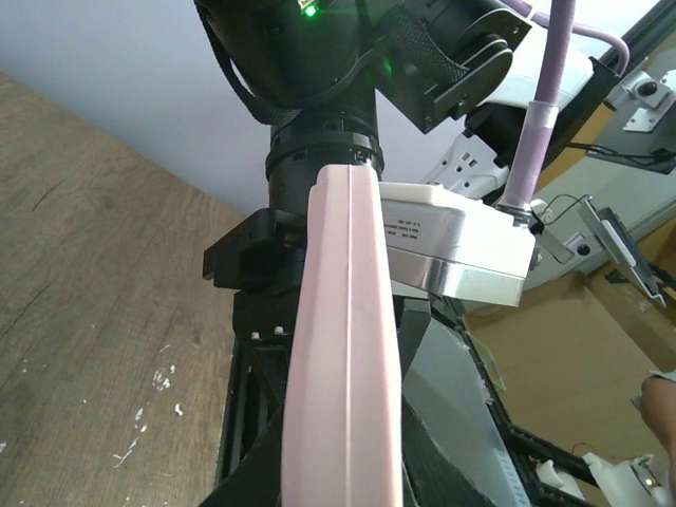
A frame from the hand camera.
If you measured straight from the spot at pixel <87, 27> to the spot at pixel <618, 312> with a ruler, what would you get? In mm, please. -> I get 3813 mm.
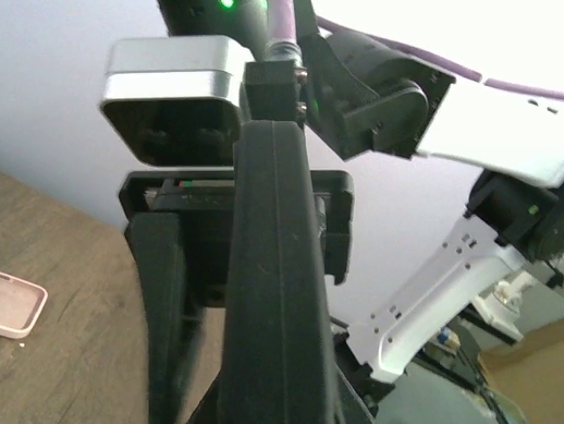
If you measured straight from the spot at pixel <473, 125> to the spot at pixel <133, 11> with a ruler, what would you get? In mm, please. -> I get 532 mm.
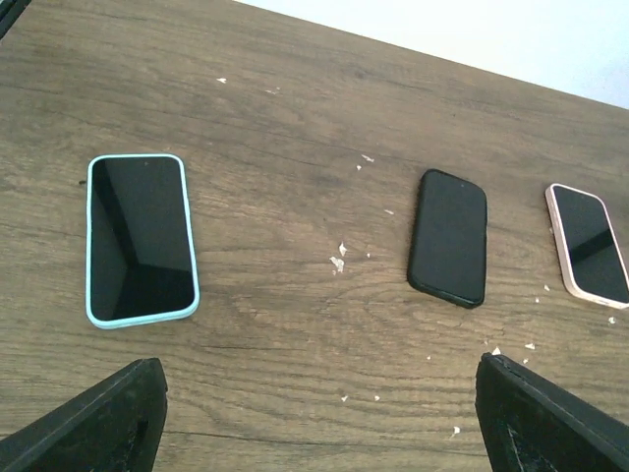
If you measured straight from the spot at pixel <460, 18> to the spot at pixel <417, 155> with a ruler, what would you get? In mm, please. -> I get 236 mm.
